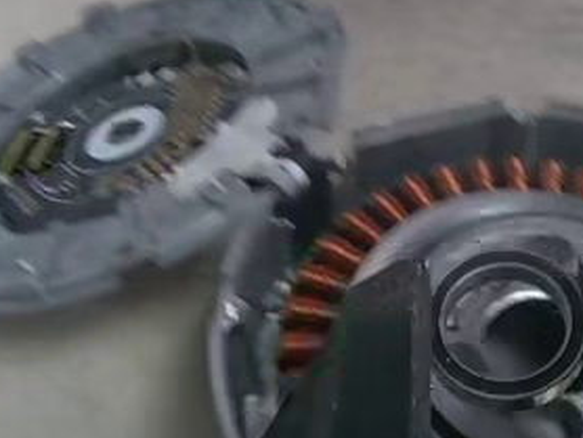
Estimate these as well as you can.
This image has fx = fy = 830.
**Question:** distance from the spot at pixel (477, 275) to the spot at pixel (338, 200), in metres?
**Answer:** Around 0.027 metres.

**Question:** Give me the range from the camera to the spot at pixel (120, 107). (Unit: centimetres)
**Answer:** I'd estimate 16.0 centimetres.

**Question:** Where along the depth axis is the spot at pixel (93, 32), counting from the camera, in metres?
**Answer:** Roughly 0.176 metres from the viewpoint.

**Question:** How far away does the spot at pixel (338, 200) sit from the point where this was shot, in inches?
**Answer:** Somewhere near 5.1 inches.

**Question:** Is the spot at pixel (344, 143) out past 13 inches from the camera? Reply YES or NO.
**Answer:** NO.

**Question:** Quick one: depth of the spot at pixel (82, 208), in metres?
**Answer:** That's 0.137 metres.

